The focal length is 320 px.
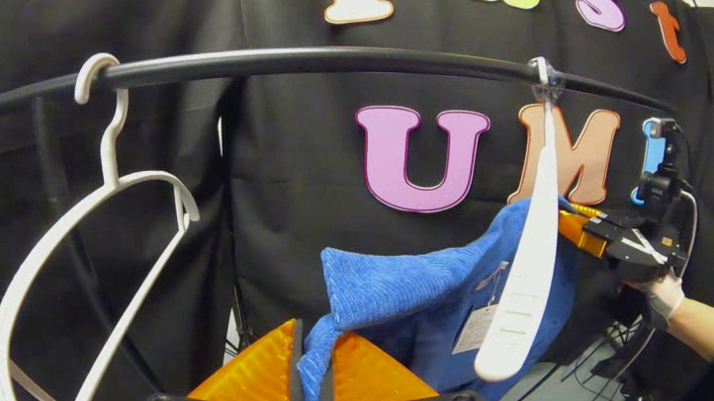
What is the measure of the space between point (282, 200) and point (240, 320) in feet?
1.980

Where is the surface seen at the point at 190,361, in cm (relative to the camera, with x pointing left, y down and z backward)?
(41.1, 49.6, -64.5)

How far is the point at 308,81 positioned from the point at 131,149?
1.430 feet

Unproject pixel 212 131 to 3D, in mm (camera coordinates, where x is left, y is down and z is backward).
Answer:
(340, -183, -673)

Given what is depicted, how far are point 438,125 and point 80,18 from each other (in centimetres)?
77.0

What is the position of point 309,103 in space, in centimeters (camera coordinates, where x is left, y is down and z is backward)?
(11.0, -26.3, -71.2)

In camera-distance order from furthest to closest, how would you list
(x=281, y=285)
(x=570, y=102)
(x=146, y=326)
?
(x=281, y=285), (x=570, y=102), (x=146, y=326)

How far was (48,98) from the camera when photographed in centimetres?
11.6

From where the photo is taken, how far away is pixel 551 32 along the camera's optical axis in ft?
1.881

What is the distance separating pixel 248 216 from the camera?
843 mm

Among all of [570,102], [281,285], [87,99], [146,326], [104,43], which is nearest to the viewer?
[87,99]

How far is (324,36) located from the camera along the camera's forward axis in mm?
653

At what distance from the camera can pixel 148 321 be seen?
0.514m

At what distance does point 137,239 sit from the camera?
499 millimetres

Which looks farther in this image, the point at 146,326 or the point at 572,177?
the point at 572,177

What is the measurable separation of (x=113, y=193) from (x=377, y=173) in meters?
0.643

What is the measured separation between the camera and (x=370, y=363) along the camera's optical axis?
104 millimetres

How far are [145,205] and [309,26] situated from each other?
59.5 centimetres

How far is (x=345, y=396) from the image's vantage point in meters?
0.083

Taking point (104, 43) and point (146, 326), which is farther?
point (146, 326)

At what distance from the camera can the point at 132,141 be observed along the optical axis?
18.40 inches

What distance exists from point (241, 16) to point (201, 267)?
2.445 feet

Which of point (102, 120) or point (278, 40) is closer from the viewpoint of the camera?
point (102, 120)
